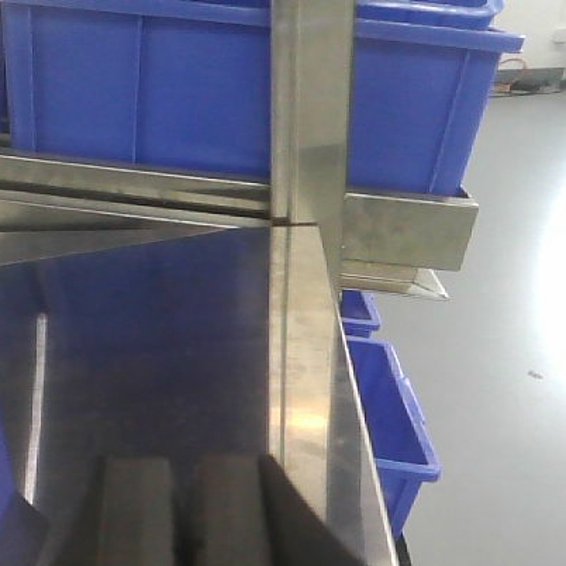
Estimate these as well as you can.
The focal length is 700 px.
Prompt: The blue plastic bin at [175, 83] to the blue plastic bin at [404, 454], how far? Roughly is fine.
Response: roughly 0.66 metres

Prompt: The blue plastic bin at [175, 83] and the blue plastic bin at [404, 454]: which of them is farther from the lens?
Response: The blue plastic bin at [404, 454] is further.

